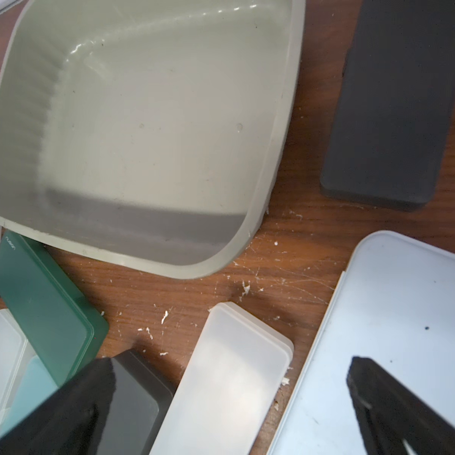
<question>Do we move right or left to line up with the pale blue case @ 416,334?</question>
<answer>I'd say right.</answer>
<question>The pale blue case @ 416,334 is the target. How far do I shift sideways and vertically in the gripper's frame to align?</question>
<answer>It's 4.4 in right and 1.1 in down.</answer>
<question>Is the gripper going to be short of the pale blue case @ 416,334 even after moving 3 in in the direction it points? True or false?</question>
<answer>false</answer>
